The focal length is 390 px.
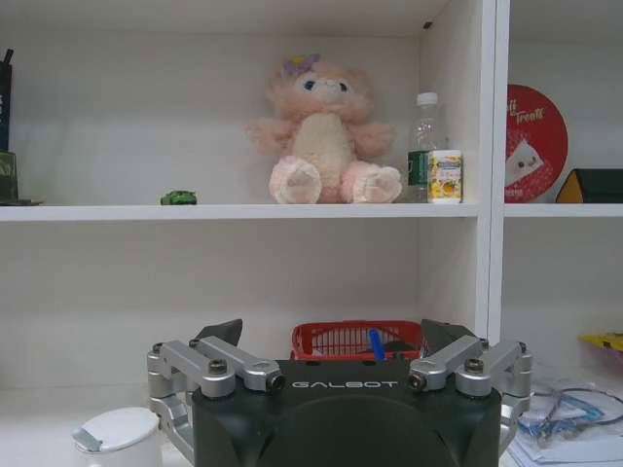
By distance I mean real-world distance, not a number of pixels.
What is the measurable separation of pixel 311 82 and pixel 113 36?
38.8 cm

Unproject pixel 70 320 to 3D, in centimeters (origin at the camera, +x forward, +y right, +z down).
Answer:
(73.7, -46.9, 15.8)

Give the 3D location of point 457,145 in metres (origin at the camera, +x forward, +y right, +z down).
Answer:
(0.592, 0.224, -0.146)

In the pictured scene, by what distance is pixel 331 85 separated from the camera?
62.4 centimetres

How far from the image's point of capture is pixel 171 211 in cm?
49.8

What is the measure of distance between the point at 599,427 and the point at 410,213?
0.43 m

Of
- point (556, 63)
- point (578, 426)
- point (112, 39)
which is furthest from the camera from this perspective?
point (556, 63)

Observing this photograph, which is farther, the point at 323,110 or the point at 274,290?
the point at 274,290

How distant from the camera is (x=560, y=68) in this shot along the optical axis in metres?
0.77

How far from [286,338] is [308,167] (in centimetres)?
38.5

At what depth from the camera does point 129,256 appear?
0.74m

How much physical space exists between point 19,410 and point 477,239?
0.81 m

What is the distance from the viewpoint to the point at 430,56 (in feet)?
2.27

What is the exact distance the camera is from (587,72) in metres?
0.77

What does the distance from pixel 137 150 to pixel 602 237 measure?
0.96m

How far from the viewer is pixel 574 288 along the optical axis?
0.81 metres

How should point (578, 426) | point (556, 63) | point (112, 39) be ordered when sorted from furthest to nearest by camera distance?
1. point (556, 63)
2. point (112, 39)
3. point (578, 426)

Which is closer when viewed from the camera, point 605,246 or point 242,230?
point 242,230

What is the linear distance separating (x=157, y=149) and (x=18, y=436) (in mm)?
517

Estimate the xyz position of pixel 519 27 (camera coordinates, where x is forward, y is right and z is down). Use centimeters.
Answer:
(69.7, 37.9, -38.9)

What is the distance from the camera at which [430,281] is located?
0.71m

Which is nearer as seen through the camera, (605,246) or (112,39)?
(112,39)

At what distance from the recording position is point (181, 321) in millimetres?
752
